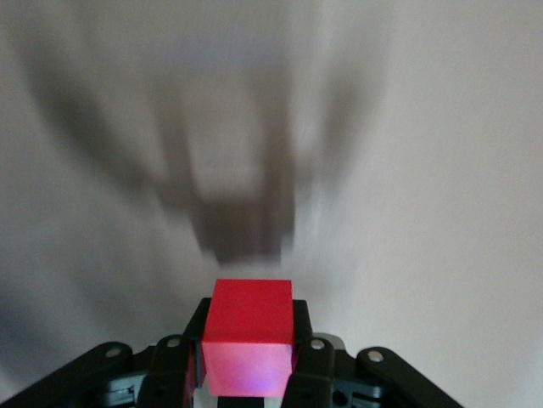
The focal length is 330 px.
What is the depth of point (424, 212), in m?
0.165
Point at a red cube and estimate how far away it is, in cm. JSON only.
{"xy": [250, 331], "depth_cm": 12.2}
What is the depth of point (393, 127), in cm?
13.8
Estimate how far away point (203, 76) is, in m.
0.127
